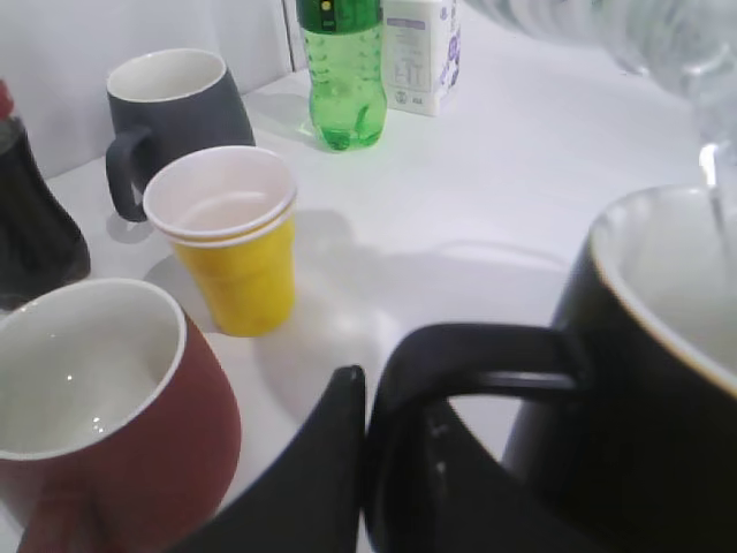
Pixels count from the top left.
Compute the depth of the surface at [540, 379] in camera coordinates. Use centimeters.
8.3 centimeters.

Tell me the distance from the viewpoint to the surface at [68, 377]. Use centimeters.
24.1 centimeters.

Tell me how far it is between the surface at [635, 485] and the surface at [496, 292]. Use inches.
10.0 inches.

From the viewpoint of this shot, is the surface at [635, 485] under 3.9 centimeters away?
No.

